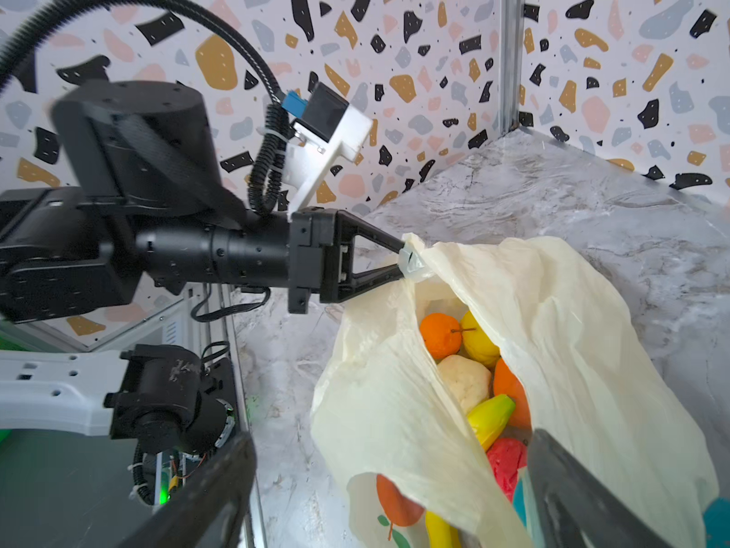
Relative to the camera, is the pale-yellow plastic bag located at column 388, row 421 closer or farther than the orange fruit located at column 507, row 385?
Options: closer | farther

closer

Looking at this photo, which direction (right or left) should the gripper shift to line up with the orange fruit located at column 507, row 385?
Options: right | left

right

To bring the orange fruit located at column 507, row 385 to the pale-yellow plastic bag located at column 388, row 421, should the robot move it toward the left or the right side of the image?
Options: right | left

left

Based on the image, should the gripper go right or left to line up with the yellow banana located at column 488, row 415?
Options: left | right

right

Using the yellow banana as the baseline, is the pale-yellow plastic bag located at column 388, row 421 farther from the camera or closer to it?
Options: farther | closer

closer

